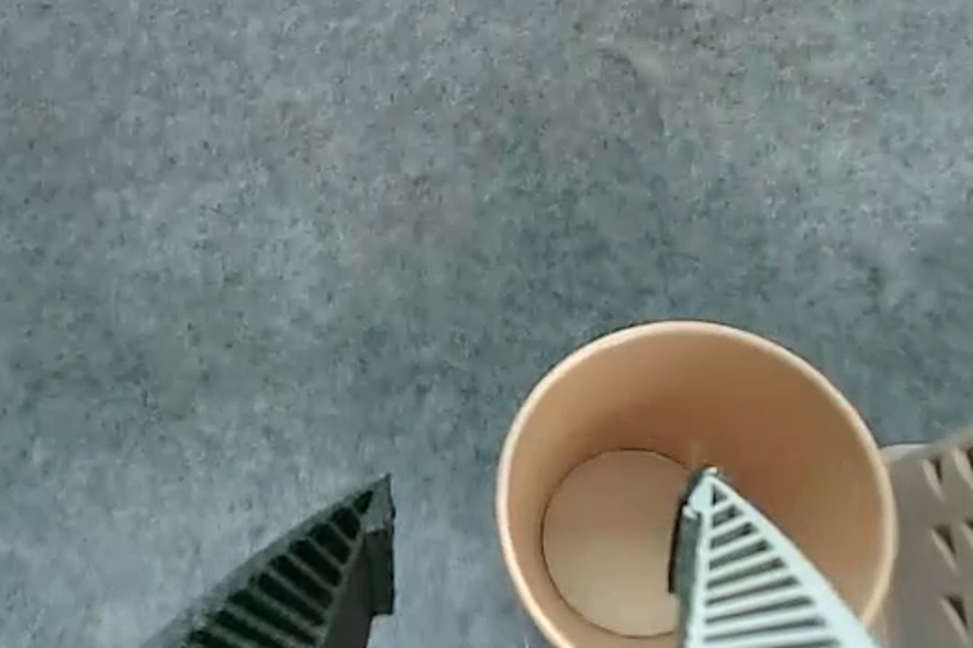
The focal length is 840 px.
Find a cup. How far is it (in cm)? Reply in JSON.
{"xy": [662, 400], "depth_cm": 20.6}
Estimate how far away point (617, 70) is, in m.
0.28
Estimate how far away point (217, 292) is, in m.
0.28
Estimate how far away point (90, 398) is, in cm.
27.2
